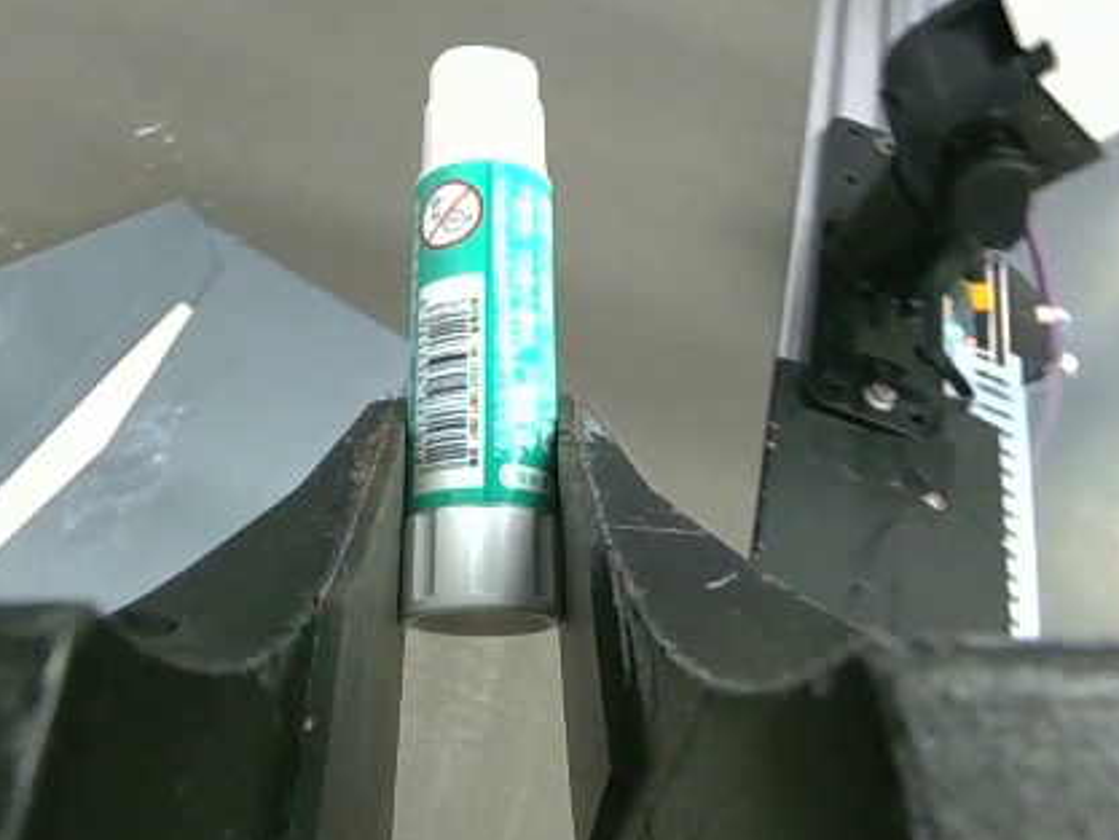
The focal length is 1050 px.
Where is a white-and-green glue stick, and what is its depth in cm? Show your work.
Position in the image: (484, 307)
Endpoints: (481, 46), (481, 634)
Apparent size = 634 - 46 = 588 px
True size: about 7.8 cm
Depth = focal length * true size / apparent size = 1050 * 7.8 / 588 = 13.9 cm
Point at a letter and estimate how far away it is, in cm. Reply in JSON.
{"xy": [79, 436], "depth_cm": 38.8}
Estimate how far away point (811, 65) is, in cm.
63.5
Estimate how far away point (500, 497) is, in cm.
12.1
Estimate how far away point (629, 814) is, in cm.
7.1
